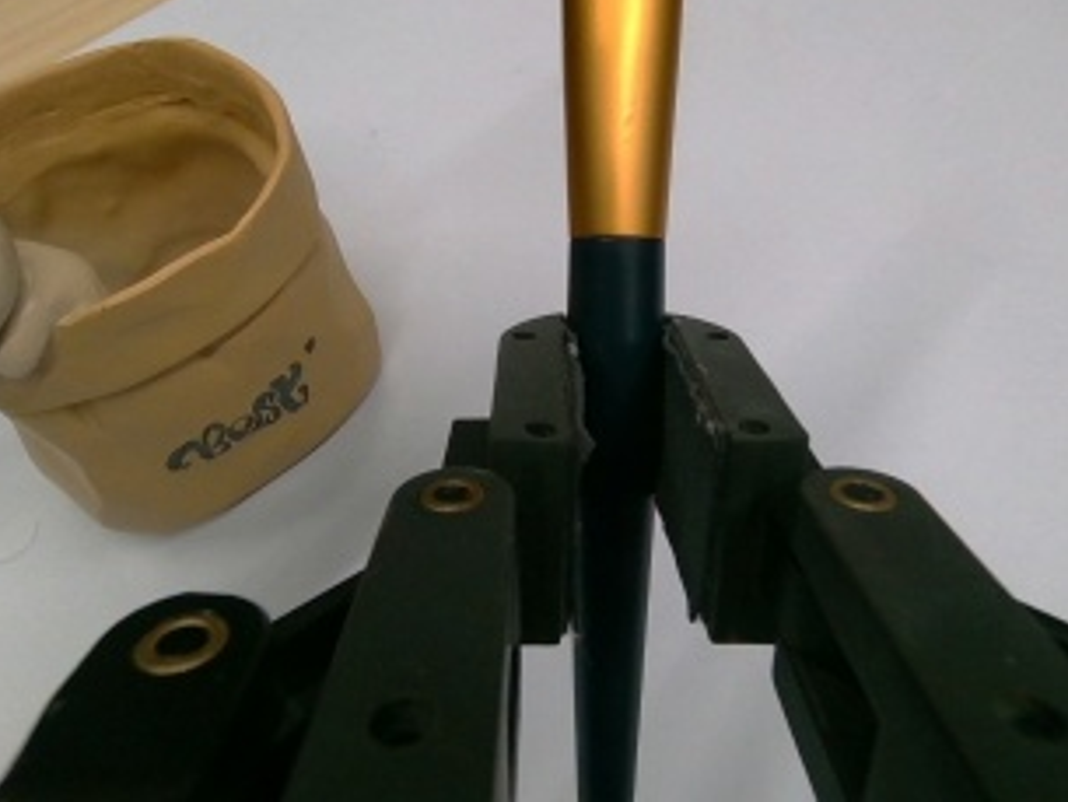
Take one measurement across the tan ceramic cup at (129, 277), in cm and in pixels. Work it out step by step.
True size ≈ 9.7 cm
Edge pixels: (43, 75), (227, 507)
Apparent size = √((227 - 43)² + (507 - 75)²) = 470 px
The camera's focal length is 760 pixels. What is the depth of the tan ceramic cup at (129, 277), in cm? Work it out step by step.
Distance from the camera = focal length · true size / apparent size = 760 · 9.7 / 470 = 15.7 cm
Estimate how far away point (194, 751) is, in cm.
5.0
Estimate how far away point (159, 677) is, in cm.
5.6
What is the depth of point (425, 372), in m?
0.202
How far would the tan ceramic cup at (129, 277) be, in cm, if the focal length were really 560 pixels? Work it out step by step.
Distance from the camera = focal length · true size / apparent size = 560 · 9.7 / 470 = 11.6 cm
